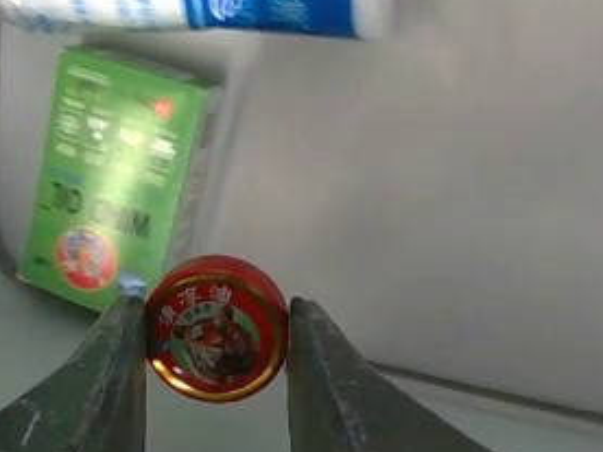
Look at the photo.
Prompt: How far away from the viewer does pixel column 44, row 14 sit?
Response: 17.1 centimeters

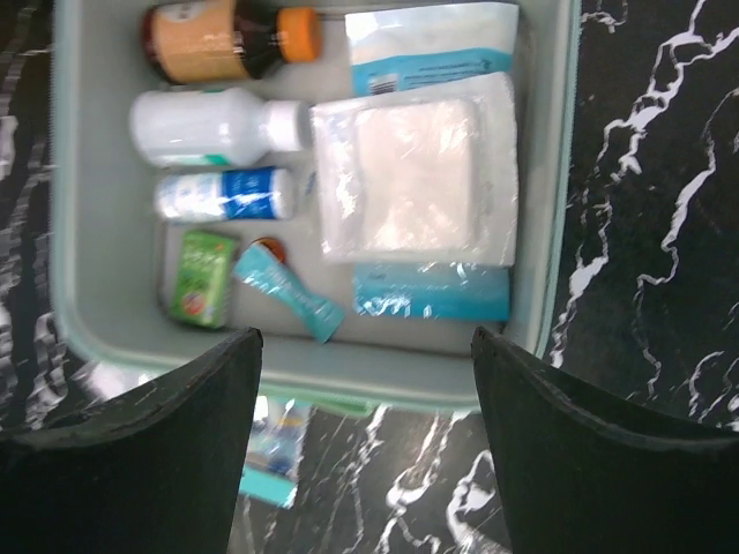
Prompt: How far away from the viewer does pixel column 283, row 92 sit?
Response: 28.3 centimeters

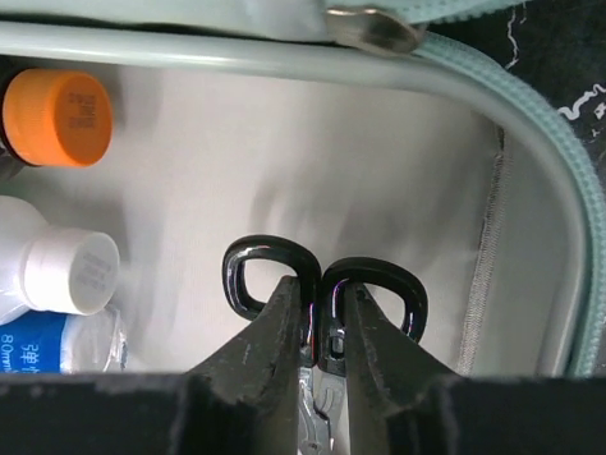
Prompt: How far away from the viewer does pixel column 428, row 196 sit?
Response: 15.6 centimeters

